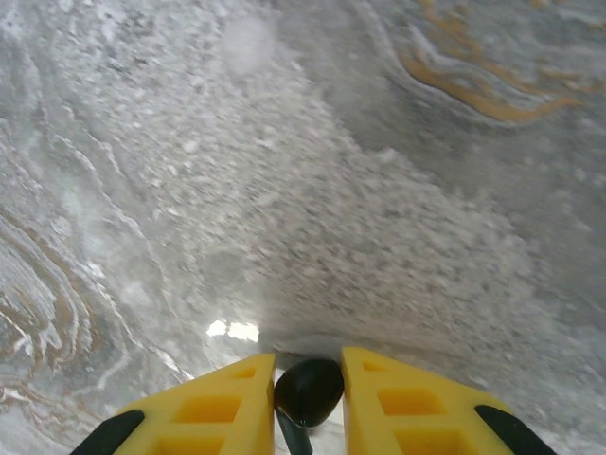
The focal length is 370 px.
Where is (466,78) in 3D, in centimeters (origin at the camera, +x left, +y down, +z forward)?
(-3.2, -3.0, 7.3)

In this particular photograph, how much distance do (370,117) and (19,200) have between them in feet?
0.335

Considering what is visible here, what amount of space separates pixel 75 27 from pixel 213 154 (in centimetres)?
4.6

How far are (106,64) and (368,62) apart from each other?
0.064 m

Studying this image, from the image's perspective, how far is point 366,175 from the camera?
0.082 metres

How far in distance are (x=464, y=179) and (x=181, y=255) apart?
72mm

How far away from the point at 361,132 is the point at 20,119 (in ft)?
0.302

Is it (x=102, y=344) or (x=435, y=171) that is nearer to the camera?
(x=435, y=171)

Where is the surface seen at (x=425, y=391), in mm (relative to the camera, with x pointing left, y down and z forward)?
(-23, 31, 70)

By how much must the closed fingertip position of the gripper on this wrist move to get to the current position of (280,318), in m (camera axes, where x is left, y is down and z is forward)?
(0.007, -0.012, 0.002)

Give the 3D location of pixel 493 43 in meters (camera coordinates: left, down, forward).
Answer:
(-0.036, -0.035, 0.071)

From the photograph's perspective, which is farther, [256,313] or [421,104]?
[256,313]

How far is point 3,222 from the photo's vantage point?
110 mm

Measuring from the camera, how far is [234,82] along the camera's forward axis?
84 millimetres

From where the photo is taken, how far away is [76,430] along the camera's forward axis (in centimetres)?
12.5

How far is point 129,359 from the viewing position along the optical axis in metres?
0.111

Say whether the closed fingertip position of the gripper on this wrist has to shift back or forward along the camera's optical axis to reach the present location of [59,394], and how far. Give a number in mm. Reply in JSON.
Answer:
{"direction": "forward", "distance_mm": 29}

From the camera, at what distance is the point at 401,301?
88 mm

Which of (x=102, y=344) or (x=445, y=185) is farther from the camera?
(x=102, y=344)

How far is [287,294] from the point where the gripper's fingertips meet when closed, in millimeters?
19

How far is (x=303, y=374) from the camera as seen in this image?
8.6 cm

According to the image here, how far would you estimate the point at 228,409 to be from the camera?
71mm

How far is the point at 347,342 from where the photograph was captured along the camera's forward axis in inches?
3.68

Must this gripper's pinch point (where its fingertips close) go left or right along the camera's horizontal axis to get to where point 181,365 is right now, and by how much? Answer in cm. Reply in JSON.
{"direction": "left", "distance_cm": 3.7}

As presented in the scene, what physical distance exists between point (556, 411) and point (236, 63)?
10.9 cm
